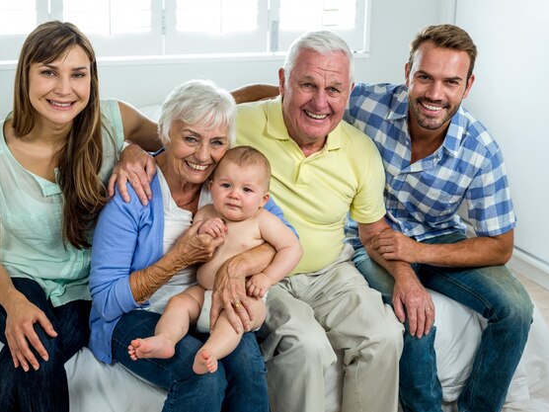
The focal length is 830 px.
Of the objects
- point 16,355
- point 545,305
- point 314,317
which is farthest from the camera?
point 545,305

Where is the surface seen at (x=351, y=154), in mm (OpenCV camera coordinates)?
(207, -139, 2261)

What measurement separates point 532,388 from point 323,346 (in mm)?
759

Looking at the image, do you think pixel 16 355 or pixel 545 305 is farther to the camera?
pixel 545 305

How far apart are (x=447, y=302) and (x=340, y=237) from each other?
34cm

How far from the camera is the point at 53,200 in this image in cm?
200

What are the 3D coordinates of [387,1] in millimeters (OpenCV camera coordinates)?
(536, -969, 3956)

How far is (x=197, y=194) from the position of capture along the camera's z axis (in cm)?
208

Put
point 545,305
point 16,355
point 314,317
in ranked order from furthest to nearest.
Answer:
point 545,305, point 314,317, point 16,355

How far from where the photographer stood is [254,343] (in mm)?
1921

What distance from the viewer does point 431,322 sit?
2116 millimetres

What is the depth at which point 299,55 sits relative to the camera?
7.14 feet

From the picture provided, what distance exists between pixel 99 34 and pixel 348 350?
211 cm

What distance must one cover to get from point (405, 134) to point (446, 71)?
0.69 feet

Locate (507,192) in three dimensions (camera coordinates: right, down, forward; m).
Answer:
(0.65, -0.04, 2.31)

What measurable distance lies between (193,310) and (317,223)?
50cm

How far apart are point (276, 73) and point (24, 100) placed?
6.56ft

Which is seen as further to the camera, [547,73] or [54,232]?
[547,73]

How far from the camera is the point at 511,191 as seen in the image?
3556mm

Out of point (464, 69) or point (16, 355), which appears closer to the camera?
point (16, 355)

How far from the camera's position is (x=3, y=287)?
188 cm

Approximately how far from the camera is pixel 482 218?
2.33 m

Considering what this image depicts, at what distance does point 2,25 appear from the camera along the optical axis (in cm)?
344
